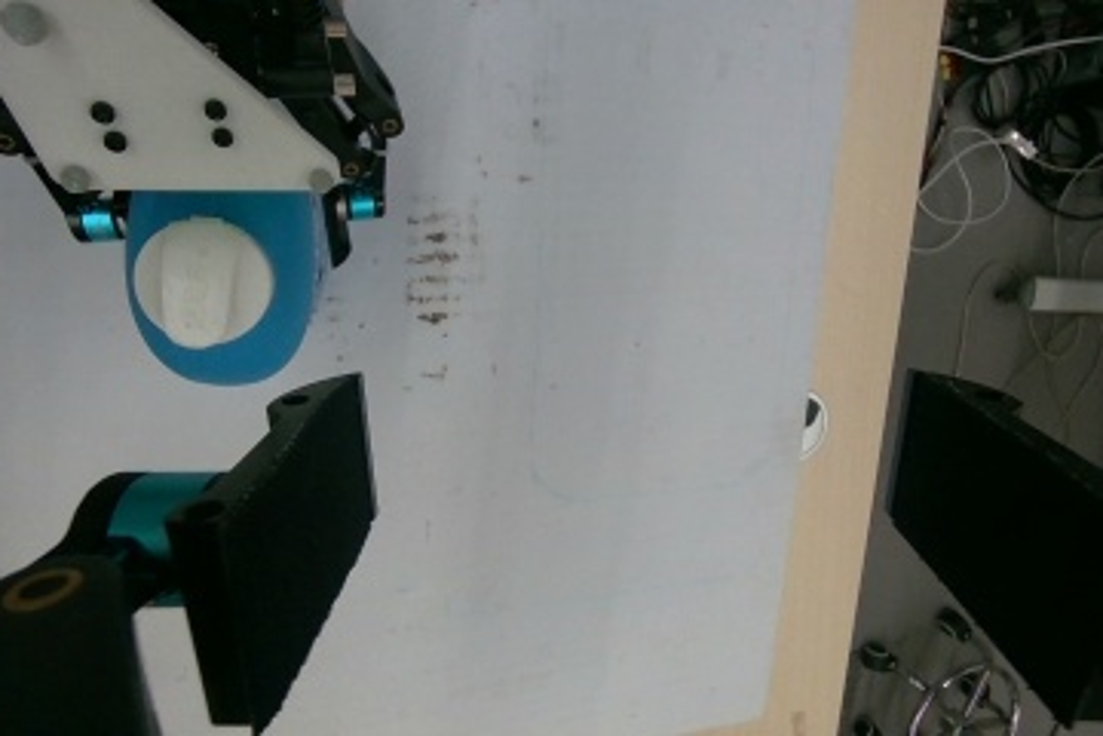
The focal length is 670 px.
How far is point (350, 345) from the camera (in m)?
0.372
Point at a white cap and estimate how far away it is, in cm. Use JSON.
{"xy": [200, 274], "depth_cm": 16.7}
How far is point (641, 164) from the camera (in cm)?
40.4
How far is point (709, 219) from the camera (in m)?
0.425
